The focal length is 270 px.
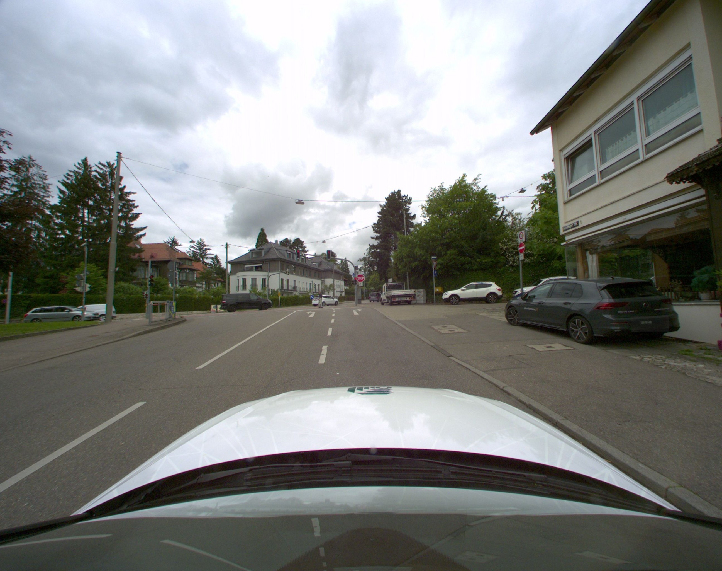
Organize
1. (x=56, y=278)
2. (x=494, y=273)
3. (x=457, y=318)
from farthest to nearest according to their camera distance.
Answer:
(x=56, y=278) → (x=494, y=273) → (x=457, y=318)

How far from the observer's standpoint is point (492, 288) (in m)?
19.5

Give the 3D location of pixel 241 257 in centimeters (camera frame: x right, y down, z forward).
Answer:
(-2737, -578, 5926)

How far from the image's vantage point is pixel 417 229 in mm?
24627

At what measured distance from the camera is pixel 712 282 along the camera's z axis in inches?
190

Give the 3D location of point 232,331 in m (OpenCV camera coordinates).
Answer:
(-4.97, 1.75, 10.06)

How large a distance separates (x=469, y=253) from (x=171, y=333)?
2056 centimetres

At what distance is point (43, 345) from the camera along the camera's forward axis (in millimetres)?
8291

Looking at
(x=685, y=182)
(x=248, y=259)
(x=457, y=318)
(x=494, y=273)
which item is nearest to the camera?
(x=685, y=182)

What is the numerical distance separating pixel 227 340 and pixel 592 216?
11808 mm

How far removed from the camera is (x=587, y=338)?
5.94 metres

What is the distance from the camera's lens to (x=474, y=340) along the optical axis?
22.8 feet

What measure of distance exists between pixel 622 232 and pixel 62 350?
53.6 feet

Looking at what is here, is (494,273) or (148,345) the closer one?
(148,345)

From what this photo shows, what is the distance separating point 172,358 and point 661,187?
12011 millimetres

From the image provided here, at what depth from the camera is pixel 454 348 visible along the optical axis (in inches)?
252

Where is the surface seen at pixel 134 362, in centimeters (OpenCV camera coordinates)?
(-512, 171, 597)

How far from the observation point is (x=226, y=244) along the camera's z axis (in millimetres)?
39389

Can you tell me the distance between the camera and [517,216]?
21016 millimetres

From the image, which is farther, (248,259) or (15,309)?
(248,259)

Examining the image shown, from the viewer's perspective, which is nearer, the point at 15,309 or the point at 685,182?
the point at 685,182

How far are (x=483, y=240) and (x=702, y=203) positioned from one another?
1612cm

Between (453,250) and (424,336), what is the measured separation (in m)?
16.4
